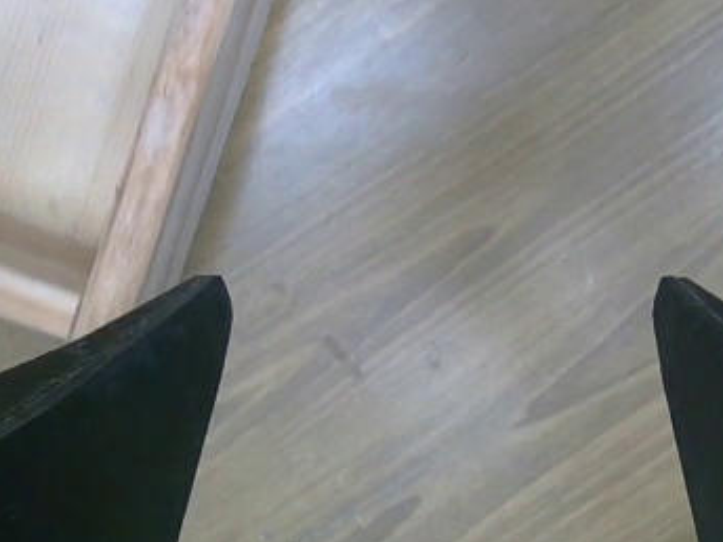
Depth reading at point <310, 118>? 31.2 cm.
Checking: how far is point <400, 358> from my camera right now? 32.9 cm.
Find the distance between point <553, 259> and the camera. 31.4 cm.
